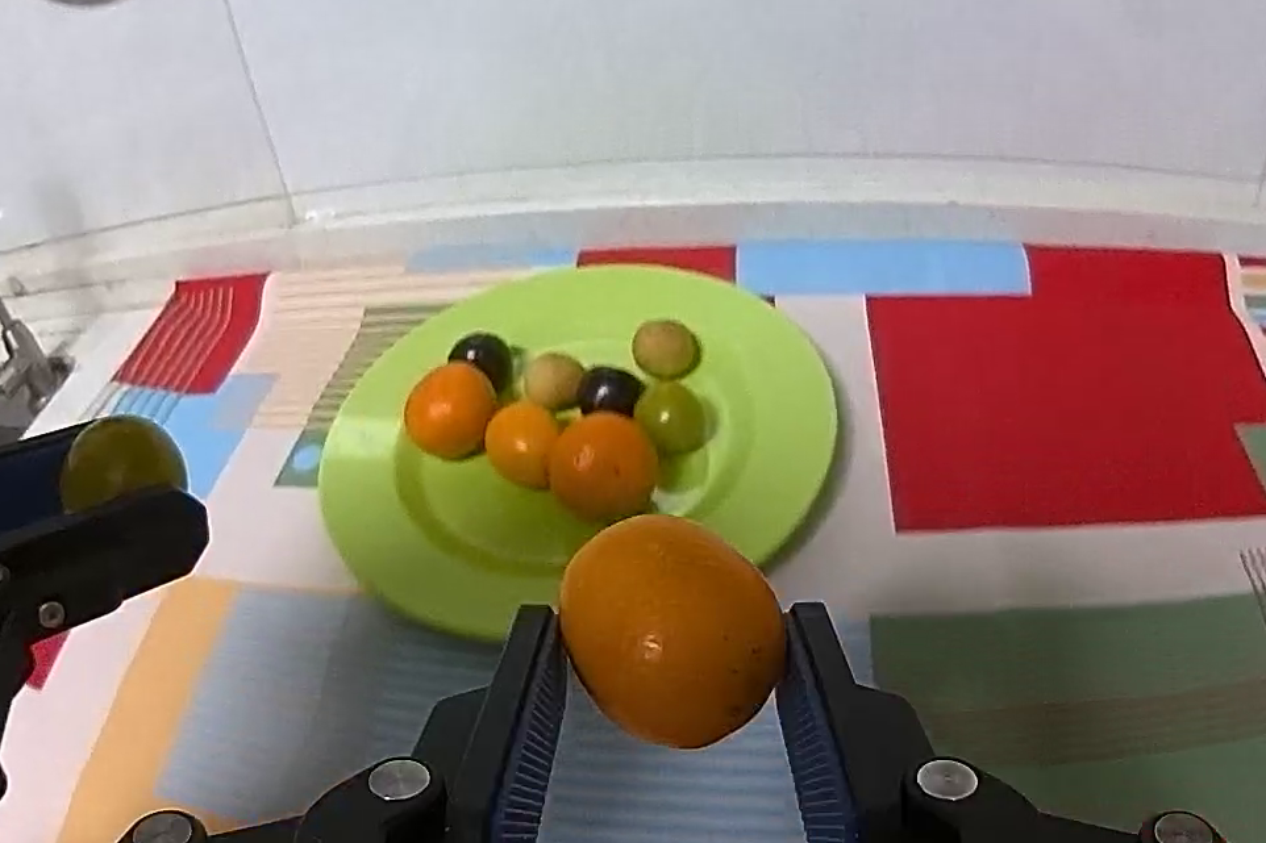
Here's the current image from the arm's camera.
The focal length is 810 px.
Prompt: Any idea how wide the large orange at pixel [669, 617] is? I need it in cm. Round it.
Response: 3 centimetres

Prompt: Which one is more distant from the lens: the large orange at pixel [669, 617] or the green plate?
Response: the green plate

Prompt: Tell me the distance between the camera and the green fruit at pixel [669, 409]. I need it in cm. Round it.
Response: 32 centimetres

